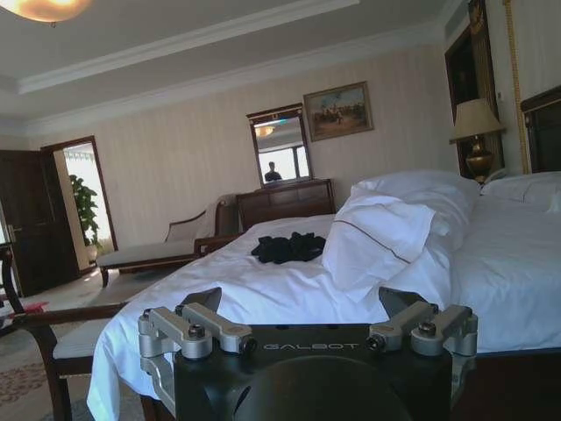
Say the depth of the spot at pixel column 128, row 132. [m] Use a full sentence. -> From the viewpoint of this photo, the spot at pixel column 128, row 132 is 4.88 m away.
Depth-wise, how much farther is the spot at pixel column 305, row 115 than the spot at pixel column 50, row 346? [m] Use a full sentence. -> With the spot at pixel column 50, row 346 set to zero depth, the spot at pixel column 305, row 115 sits at 3.10 m.
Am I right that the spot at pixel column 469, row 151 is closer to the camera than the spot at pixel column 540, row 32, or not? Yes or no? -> No
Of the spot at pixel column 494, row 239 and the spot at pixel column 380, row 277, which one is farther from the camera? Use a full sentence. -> Of the two, the spot at pixel column 380, row 277 and the spot at pixel column 494, row 239, the farther is the spot at pixel column 494, row 239.
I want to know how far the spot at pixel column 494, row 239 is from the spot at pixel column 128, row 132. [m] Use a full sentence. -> distance from the spot at pixel column 494, row 239 to the spot at pixel column 128, row 132 is roughly 4.86 m
